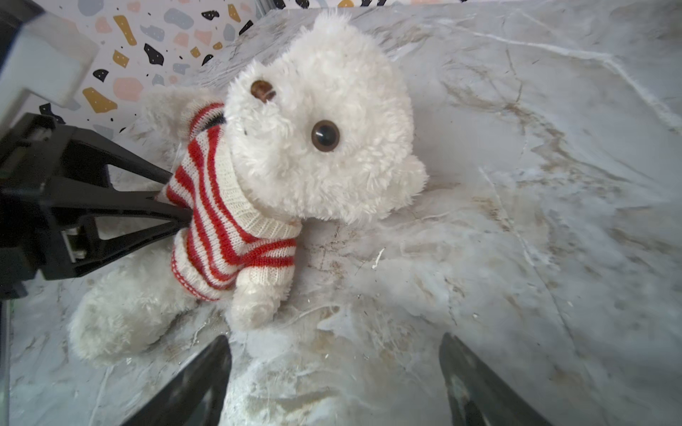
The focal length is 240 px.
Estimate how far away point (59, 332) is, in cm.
25.9
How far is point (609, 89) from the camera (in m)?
0.21
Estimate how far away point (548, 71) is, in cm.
24.4
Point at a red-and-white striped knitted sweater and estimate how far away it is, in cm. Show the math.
Position in the image: (231, 240)
Edges: (202, 107), (241, 269)
Size in pixels = √((241 - 202)² + (269 - 107)²) = 167 px
Physical size ≈ 12.3 cm
Distance from the camera = focal length × physical size / size in pixels = 240 × 12.3 / 167 = 17.7 cm
